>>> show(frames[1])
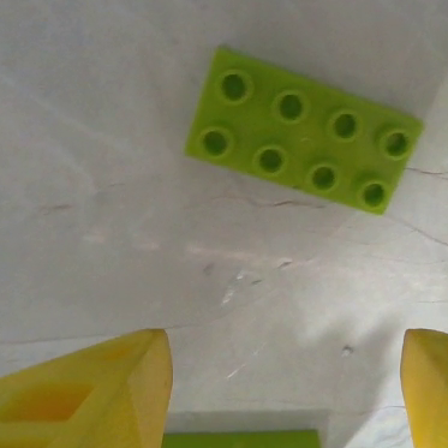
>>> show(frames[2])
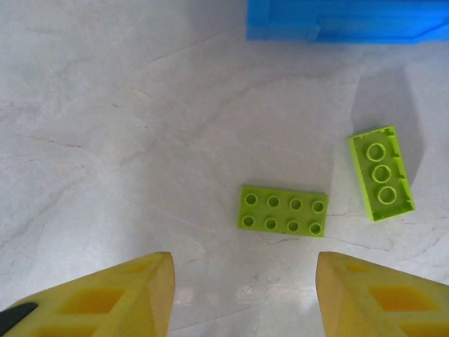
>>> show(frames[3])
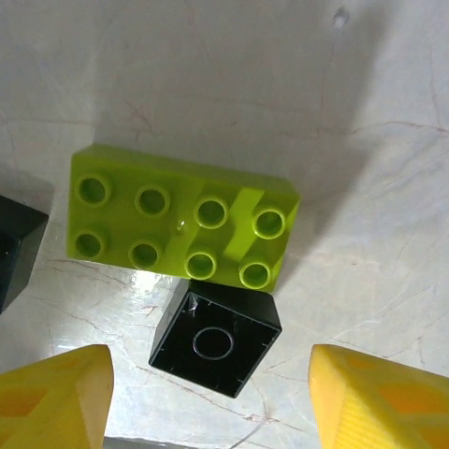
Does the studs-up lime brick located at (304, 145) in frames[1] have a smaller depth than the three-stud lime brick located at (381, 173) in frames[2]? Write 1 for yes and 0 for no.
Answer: 1
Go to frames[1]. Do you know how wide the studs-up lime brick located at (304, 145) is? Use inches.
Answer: 1.2 inches.
